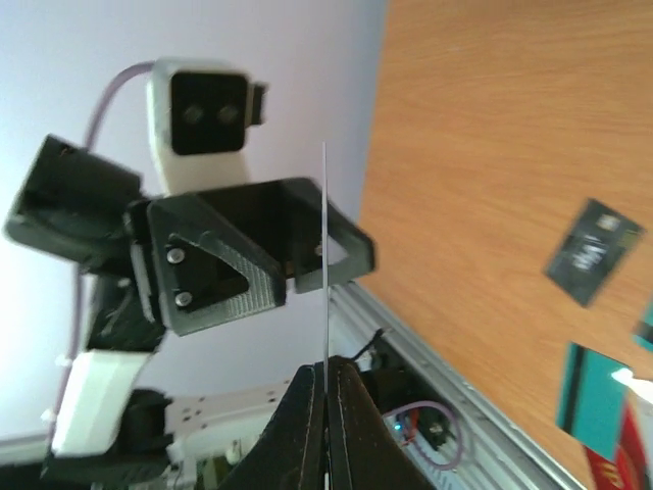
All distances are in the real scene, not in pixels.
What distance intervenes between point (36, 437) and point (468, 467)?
73.6cm

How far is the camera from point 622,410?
1.059 ft

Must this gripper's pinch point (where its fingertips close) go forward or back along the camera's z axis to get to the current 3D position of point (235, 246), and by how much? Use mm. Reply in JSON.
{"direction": "forward", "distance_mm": 63}

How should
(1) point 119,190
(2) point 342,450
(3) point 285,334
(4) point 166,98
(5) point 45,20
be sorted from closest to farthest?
1. (2) point 342,450
2. (4) point 166,98
3. (1) point 119,190
4. (5) point 45,20
5. (3) point 285,334

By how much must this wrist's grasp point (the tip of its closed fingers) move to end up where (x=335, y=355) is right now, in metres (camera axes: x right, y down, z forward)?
(0.025, 0.212, 0.774)

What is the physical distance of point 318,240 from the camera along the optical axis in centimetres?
22.5

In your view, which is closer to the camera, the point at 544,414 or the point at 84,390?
the point at 84,390

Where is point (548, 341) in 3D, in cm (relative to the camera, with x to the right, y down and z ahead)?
(21.8, 9.6, 38.7)

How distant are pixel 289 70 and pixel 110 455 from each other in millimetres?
621

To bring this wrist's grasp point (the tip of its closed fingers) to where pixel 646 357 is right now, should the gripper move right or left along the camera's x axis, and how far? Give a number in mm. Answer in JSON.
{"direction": "right", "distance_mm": 249}

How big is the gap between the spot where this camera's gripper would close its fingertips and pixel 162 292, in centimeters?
12.3

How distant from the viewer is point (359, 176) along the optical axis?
814 millimetres

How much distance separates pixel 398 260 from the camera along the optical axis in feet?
2.088

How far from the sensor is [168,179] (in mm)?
202

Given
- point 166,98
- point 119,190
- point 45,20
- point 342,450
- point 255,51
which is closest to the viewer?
point 342,450

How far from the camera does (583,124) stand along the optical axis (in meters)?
0.351

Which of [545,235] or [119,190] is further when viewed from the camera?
[545,235]

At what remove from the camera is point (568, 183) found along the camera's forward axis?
36.4 centimetres

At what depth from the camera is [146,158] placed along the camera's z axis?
65.7cm

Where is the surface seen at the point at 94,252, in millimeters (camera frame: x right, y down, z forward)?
(-150, 7, 261)

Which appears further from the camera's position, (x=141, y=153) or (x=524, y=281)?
(x=141, y=153)

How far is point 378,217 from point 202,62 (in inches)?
20.72

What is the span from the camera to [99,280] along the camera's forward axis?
0.292 meters

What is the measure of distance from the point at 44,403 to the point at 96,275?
61.1 centimetres

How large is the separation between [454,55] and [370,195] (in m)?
0.275

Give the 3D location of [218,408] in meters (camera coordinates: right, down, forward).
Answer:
(-0.129, 0.206, 0.494)

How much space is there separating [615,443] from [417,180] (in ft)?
1.234
